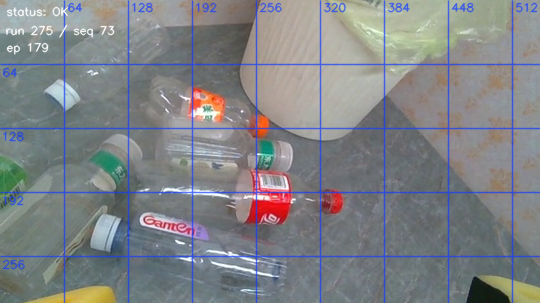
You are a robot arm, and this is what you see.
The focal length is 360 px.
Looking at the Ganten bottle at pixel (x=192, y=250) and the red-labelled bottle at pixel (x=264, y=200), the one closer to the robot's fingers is the Ganten bottle.
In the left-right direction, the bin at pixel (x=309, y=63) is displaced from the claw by 2.2 centimetres to the right.
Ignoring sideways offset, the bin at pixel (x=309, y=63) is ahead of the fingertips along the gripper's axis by 38.7 centimetres.
